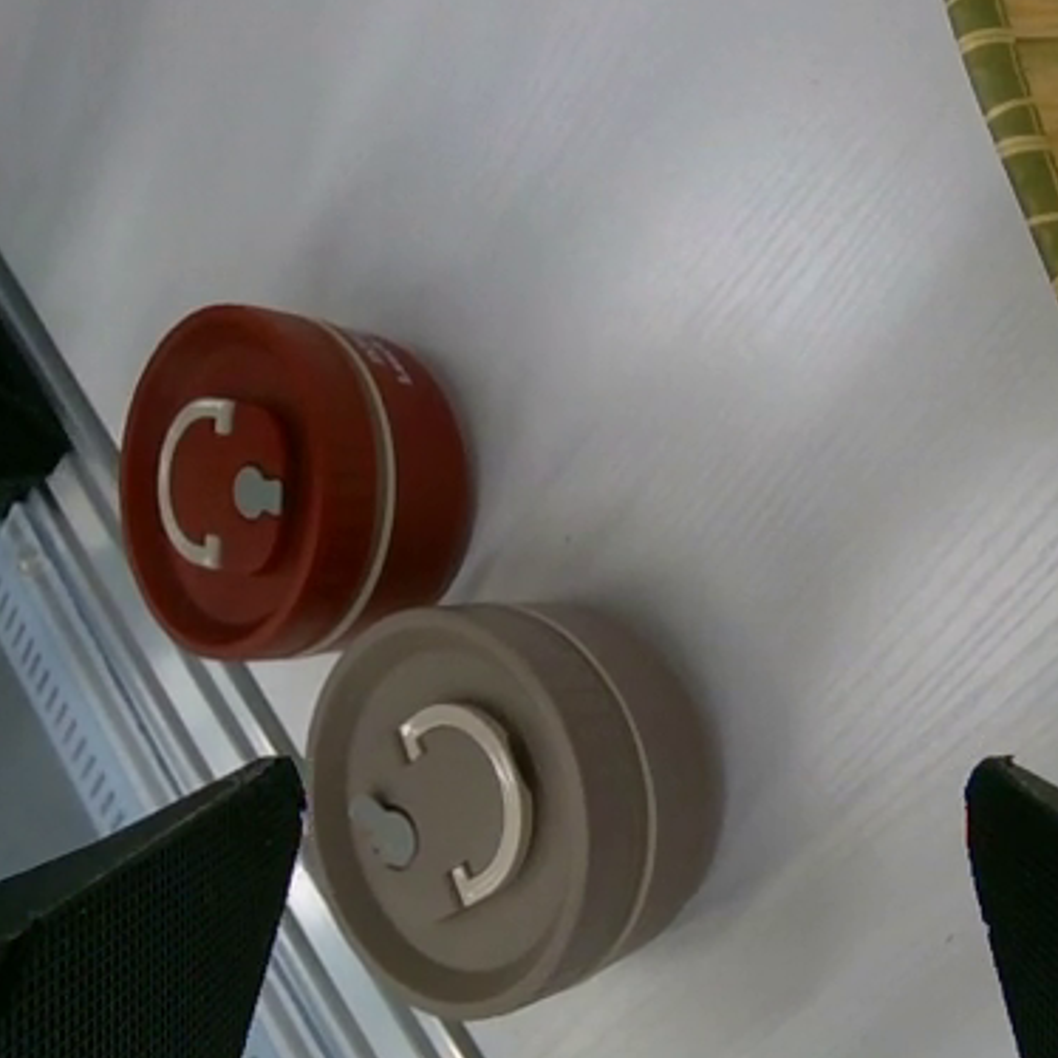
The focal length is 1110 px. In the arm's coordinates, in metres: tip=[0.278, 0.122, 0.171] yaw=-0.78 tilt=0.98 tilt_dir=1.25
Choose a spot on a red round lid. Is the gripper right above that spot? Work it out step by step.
Red round lid: pixel (253, 465)
Spot straight below the gripper: (977, 692)
Offset right in the picture ~ -0.208 m
Offset up in the picture ~ 0.065 m
Picture right, in the arm's axes = (cos(yaw), sin(yaw)) = (cos(-0.78), sin(-0.78)) = (0.711, -0.703)
Picture up, in the arm's axes = (-sin(yaw), cos(yaw)) = (0.703, 0.711)
Move = offset right * picture right + offset up * picture up = -0.208 * (0.711, -0.703) + 0.065 * (0.703, 0.711) = (-0.102, 0.192) m
Target = tip + move = (0.278, 0.122) + (-0.102, 0.192) = (0.176, 0.314) m
Distance to move = sqrt((-0.102)**2 + 0.192**2) = 0.217 m
Lined up (within 0.02 m)? 0.217 >= 0.02, so no
